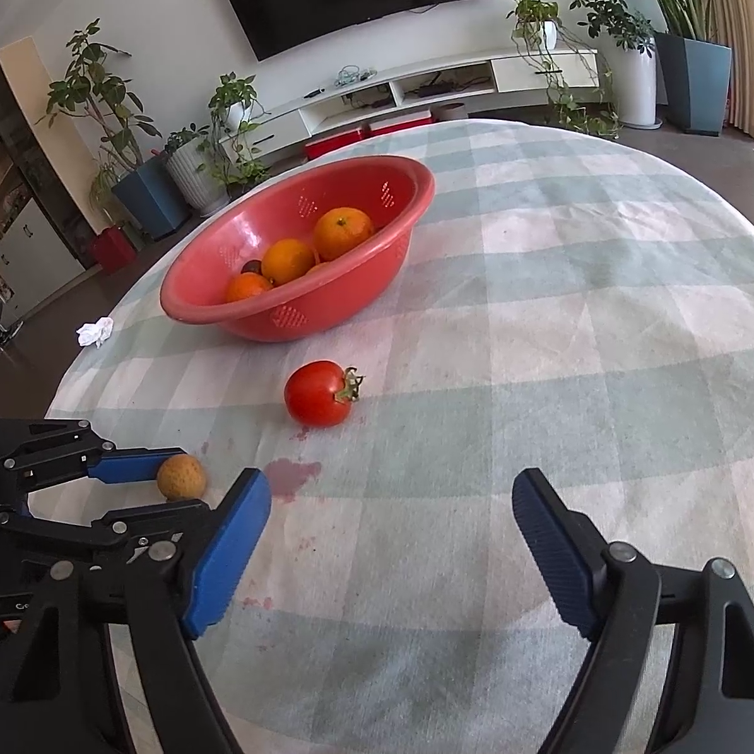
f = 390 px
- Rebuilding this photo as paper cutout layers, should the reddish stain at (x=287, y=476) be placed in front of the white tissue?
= yes
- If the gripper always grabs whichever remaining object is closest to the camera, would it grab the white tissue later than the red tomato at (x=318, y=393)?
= yes
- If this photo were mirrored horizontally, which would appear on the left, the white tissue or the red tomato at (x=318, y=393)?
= the red tomato
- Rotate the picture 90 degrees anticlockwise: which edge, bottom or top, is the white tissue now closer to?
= bottom
